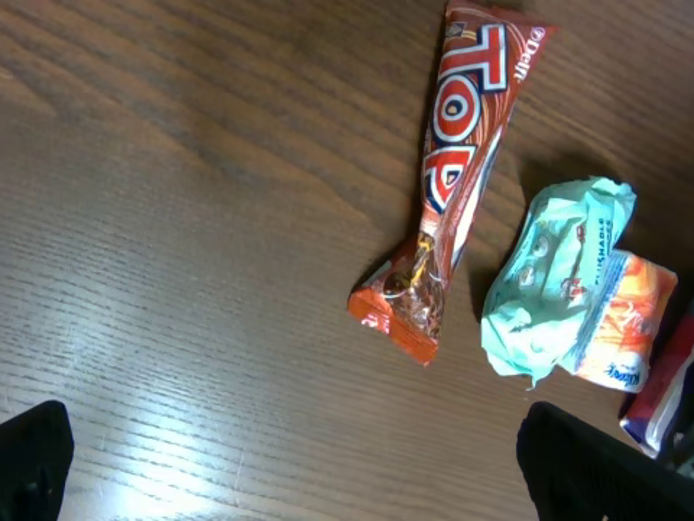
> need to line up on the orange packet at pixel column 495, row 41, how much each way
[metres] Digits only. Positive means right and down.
[+0.093, -0.069]
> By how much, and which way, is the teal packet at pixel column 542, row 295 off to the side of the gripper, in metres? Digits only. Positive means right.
+0.131
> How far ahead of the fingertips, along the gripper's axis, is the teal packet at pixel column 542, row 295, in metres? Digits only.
0.142
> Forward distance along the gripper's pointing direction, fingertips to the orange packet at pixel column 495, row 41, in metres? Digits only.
0.167
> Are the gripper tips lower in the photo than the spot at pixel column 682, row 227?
yes
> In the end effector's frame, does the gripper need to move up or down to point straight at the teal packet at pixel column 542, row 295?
down
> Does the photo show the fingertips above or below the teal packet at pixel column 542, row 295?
below
